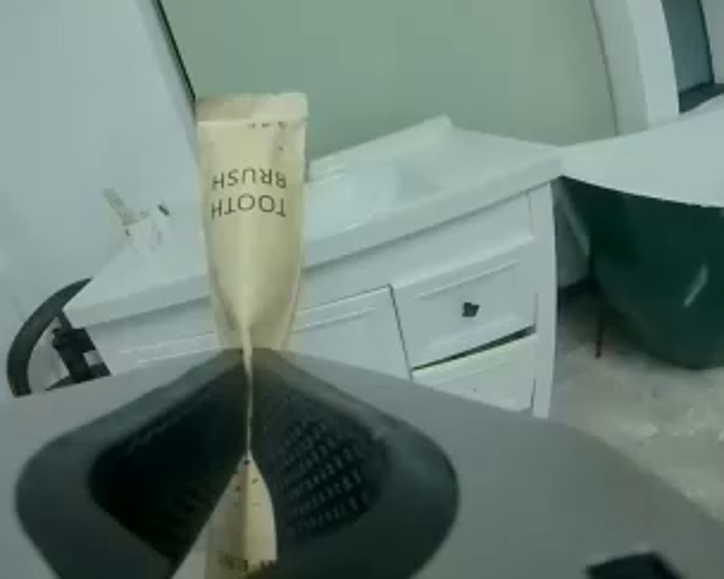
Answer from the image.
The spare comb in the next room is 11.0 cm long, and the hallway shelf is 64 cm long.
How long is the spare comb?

11.0 cm

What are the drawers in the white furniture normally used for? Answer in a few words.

Storing small items

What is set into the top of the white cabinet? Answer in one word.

Sink

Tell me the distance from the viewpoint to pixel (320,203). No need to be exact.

95 centimeters

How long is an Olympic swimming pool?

An Olympic swimming pool is 50 metres long.

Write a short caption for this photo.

Gripper holding a toothbrush packet in a bathroom

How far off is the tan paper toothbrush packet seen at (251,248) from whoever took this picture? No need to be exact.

12 centimeters

